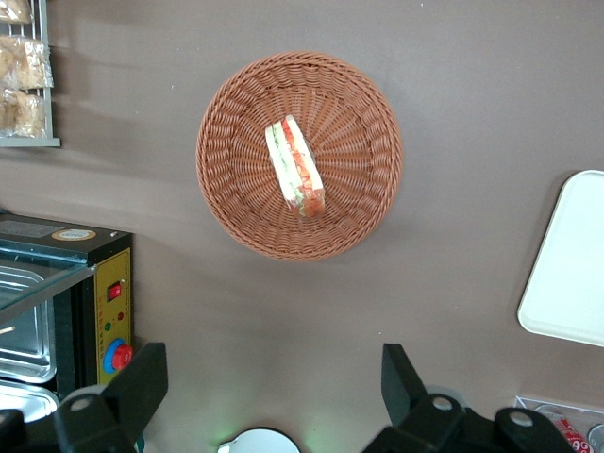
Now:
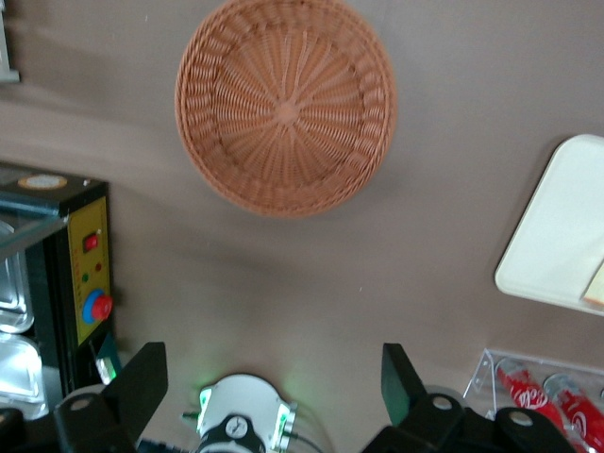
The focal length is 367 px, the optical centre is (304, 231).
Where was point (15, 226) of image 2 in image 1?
[45, 276]
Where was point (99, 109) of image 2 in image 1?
[128, 167]
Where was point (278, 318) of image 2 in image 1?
[297, 366]
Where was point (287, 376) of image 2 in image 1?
[307, 429]
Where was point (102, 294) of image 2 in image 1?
[123, 344]
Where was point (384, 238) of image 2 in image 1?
[400, 279]
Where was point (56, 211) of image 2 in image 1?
[84, 261]
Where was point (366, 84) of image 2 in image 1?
[372, 133]
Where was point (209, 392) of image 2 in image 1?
[227, 448]
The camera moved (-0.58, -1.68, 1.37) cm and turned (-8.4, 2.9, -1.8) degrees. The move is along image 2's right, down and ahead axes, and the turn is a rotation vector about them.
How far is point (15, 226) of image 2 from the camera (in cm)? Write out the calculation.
Same point in image 1: (45, 276)
Lens distortion: small
Corrected for the turn = (45, 276) rotated by (8.4, -2.9, 1.8) degrees = (17, 214)
Parallax in y = 214 - 226 = -12 px
Pixels from centre = 214 - 231 = -17 px
Depth = (focal length × move down - pixels from centre × move ahead) / parallax = (367 × (-1.68) - (-17) × 1.37) / (-12) = (-616.56 - (-23.29)) / (-12) = -593.27 / (-12) = 49.4 cm
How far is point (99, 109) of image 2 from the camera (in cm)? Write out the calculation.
Same point in image 1: (128, 167)
Lens distortion: small
Corrected for the turn = (128, 167) rotated by (8.4, -2.9, 1.8) degrees = (100, 101)
Parallax in y = 101 - 109 = -8 px, too small to triangulate
Depth by eye ≈ 55.0 cm
